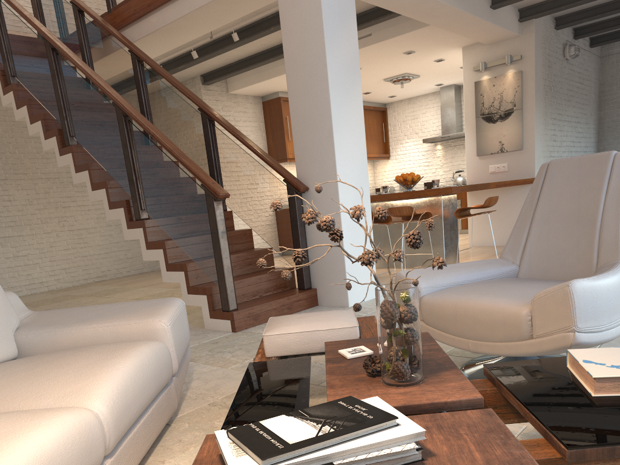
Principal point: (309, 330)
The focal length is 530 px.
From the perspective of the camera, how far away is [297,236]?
4.64m

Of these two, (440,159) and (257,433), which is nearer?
(257,433)

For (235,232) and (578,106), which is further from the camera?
(578,106)

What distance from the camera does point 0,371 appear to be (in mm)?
1985

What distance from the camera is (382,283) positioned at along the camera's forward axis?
5.65m

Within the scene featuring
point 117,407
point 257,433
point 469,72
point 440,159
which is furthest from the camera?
point 440,159

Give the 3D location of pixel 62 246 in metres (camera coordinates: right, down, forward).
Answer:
(-3.96, -1.36, 8.44)

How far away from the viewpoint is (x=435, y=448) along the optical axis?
110 cm

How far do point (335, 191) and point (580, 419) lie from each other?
135 inches

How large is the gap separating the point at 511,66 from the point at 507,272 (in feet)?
18.5

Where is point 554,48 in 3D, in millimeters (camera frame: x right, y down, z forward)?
(3451, -3985, 7438)

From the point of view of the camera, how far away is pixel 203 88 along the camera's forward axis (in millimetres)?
8382

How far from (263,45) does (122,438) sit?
679 cm

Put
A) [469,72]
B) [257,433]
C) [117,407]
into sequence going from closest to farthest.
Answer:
[257,433], [117,407], [469,72]

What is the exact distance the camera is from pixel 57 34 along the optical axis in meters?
6.43

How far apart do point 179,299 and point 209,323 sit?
163cm

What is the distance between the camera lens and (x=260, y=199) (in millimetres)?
4874

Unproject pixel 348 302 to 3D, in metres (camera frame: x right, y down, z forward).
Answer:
(0.33, -0.25, 4.57)

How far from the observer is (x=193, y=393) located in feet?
9.19

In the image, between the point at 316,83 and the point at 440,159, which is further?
the point at 440,159

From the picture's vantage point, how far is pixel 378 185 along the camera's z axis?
12049 mm

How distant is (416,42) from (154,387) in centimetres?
663

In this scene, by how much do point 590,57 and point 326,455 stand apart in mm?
10207
